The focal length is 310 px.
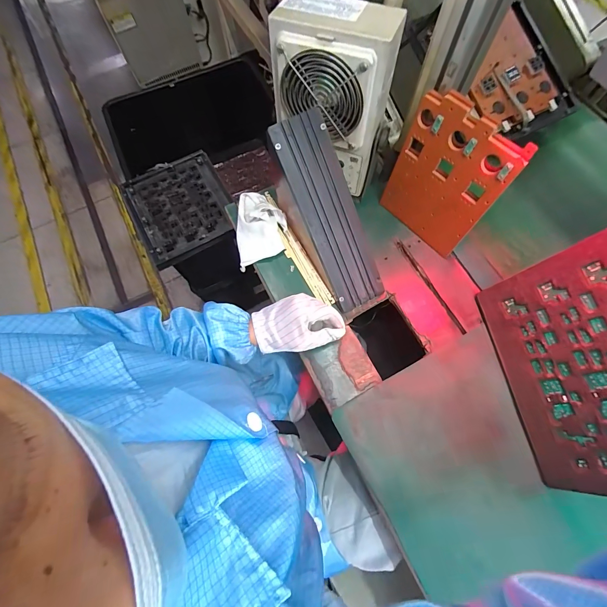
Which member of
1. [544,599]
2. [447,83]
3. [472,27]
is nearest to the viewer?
[544,599]

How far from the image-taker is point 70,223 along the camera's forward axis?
5.337 ft

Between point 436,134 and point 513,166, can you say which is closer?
point 513,166

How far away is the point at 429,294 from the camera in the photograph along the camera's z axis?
71.0 centimetres

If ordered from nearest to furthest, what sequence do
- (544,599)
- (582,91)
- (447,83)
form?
(544,599)
(447,83)
(582,91)

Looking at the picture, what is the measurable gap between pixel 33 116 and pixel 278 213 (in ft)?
7.61

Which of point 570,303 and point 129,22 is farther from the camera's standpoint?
point 129,22

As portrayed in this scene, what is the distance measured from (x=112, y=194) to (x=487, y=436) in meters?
1.88

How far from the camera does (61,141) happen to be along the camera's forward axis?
5.896 feet

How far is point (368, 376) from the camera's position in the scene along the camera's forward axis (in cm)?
46.3

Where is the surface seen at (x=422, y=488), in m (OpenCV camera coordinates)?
(0.158, 0.246, 0.414)

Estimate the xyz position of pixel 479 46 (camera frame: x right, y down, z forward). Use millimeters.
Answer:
(199, -290, 350)

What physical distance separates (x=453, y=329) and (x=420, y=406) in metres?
0.13

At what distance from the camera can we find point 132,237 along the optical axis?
4.977 feet

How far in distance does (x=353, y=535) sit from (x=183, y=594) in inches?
15.49

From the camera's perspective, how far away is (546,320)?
15.45 inches

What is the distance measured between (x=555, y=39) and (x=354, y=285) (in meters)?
0.64

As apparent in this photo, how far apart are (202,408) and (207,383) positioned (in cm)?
6.2

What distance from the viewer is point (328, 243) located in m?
0.45

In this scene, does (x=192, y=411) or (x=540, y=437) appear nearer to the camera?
(x=192, y=411)

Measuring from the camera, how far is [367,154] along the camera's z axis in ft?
1.56

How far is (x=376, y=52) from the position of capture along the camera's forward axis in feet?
1.16

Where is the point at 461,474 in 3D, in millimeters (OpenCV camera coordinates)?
(211, 228, 415)
